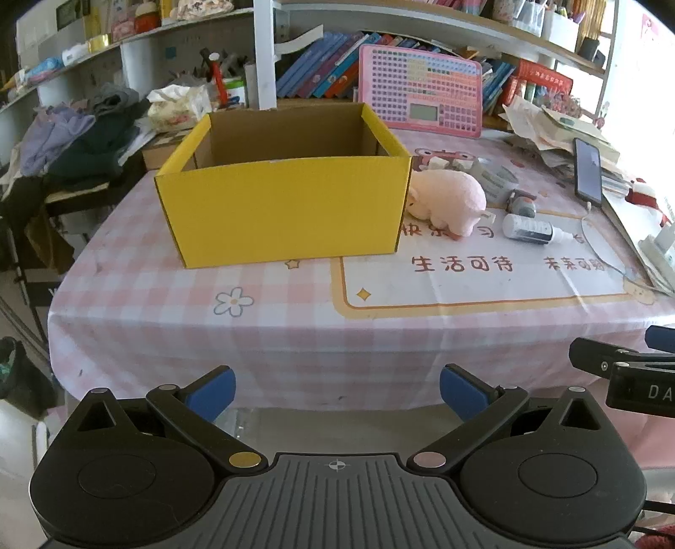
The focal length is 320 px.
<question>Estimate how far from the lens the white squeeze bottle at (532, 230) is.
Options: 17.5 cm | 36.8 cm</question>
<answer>36.8 cm</answer>
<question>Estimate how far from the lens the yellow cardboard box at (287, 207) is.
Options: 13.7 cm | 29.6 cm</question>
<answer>29.6 cm</answer>
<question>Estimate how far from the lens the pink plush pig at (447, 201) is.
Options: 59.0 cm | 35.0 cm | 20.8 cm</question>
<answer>35.0 cm</answer>
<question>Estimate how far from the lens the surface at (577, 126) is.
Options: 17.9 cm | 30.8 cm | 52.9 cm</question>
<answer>52.9 cm</answer>
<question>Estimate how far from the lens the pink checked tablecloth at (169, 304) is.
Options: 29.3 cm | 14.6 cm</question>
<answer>29.3 cm</answer>
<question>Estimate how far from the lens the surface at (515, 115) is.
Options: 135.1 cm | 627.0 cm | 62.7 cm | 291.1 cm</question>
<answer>62.7 cm</answer>
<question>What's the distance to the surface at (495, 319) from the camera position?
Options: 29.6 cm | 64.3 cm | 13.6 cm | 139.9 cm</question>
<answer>29.6 cm</answer>
